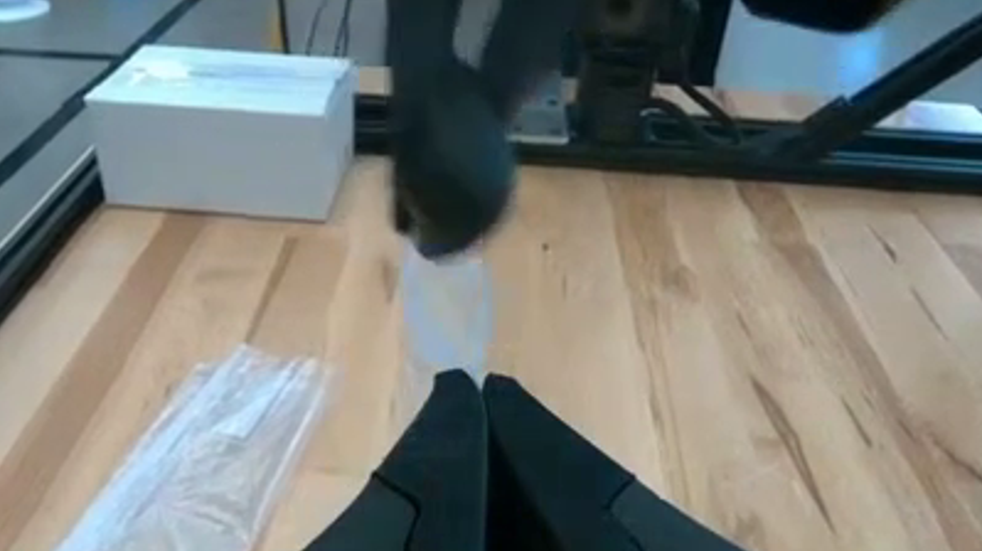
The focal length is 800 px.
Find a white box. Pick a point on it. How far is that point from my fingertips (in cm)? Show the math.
Where the fingertips would meet: at (484, 420), depth ≈ 11.0 cm
White box: at (220, 124), depth ≈ 51.1 cm
Ahead = object depth - fingertip depth = 51.1 - 11.0 = 40.1 cm
Right of the fingertips ≈ -13.2 cm
Down from the fingertips ≈ -11.9 cm
Straight-line distance = √(ahead² + right² + down²) = √(40.1² + (-13.2)² + (-11.9)²) = 43.9 cm
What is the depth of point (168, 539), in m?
0.336
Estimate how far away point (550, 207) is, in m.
0.570
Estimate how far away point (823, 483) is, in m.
0.370
